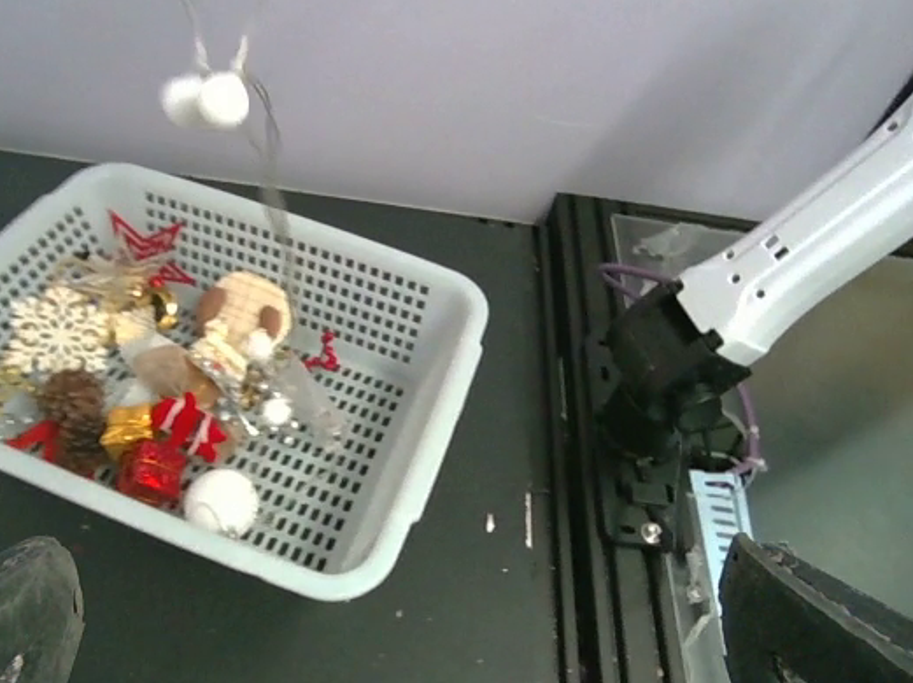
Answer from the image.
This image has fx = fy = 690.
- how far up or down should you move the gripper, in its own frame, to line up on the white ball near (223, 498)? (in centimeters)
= down 21.4
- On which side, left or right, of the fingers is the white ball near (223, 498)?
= left
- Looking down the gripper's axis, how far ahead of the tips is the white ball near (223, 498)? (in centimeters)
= 28.5
